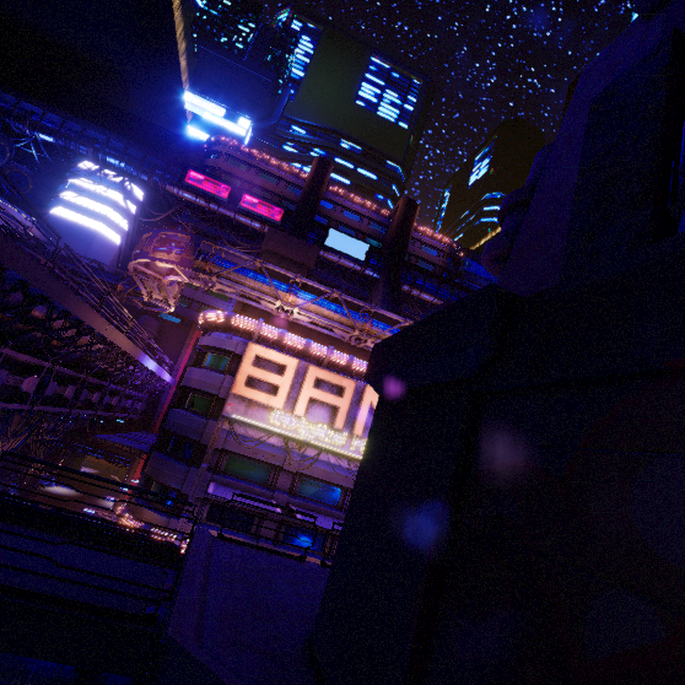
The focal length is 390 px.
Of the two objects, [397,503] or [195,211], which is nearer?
[397,503]

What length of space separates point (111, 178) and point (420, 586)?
6495cm

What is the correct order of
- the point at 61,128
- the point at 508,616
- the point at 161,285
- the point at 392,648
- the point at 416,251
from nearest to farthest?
the point at 508,616 < the point at 392,648 < the point at 161,285 < the point at 61,128 < the point at 416,251

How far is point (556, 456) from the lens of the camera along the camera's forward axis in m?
3.39

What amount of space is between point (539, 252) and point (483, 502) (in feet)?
20.0

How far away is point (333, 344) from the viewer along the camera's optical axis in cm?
3123

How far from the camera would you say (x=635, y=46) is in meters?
7.85

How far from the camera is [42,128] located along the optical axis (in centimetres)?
4999

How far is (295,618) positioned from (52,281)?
13.0 metres

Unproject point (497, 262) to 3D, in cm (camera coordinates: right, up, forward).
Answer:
(405, 210, 1050)

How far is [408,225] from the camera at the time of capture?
61.4 meters

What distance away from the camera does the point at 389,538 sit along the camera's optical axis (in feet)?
17.0

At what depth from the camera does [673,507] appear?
245 centimetres

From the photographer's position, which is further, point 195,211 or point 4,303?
point 195,211

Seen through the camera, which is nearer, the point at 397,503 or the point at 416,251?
the point at 397,503

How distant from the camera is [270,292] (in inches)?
912

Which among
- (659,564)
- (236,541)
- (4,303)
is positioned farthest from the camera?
(4,303)

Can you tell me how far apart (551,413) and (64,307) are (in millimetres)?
16756

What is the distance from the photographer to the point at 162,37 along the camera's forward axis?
67892 mm

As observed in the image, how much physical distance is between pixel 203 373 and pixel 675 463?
25609 mm

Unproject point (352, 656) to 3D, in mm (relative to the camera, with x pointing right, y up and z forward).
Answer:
(126, -4011, 4950)

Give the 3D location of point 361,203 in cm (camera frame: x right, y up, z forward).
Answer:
(308, 2344, 6687)

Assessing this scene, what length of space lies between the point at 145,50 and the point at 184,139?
54.7 ft
